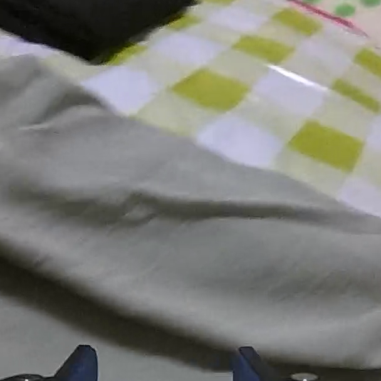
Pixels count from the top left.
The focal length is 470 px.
- Find the real distance, not the image one, between pixel (366, 18) and pixel (114, 105).
[1] 43.0cm [2] 72.4cm
- 1
- From where this photo was taken, how far away is pixel (225, 260)?
[1] 18.8cm [2] 34.6cm [3] 10.2cm
- 1
- Between pixel (114, 105) and pixel (285, 303), which is further from where the shot was taken?
[1] pixel (114, 105) [2] pixel (285, 303)
- 1
- For this image, determine the depth of pixel (303, 286).
[1] 31.6cm [2] 52.8cm [3] 18.9cm [4] 11.3cm
- 3
- Tell me how far into the scene pixel (318, 321) sits, measured from the camera.
[1] 69.0cm [2] 9.8cm [3] 18.8cm [4] 36.0cm
- 3
